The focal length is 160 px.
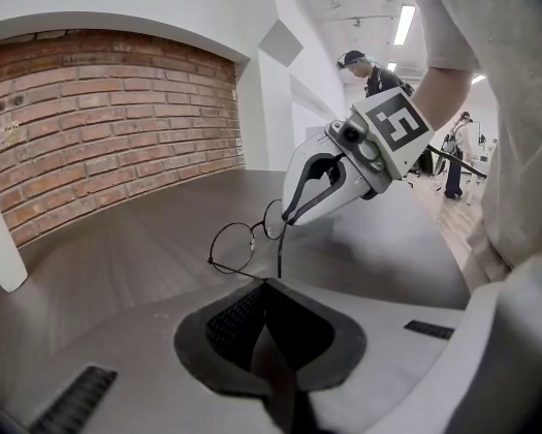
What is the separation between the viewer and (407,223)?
21.3 cm

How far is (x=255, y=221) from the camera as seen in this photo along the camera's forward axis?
26.4 centimetres

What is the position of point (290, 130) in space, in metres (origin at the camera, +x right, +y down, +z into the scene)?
(0.157, -0.665, 1.083)

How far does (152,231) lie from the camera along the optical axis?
9.64 inches

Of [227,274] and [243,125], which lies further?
[243,125]

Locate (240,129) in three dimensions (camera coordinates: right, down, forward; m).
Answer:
(-0.208, -0.586, 0.930)

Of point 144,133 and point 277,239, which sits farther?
point 144,133

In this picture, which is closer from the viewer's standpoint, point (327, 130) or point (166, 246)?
point (327, 130)

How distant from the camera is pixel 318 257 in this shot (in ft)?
0.575

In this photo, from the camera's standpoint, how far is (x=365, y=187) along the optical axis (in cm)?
16.1

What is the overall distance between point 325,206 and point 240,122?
3.295 ft

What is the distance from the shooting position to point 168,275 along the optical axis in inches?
6.13

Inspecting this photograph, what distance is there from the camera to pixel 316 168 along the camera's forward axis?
0.193 m

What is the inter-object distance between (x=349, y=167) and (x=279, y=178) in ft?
1.341

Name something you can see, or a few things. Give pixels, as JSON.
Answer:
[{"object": "glasses", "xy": [237, 246]}]

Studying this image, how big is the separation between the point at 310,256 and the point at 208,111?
898 mm

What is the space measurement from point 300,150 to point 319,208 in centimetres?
7.2

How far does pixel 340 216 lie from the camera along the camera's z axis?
259 millimetres
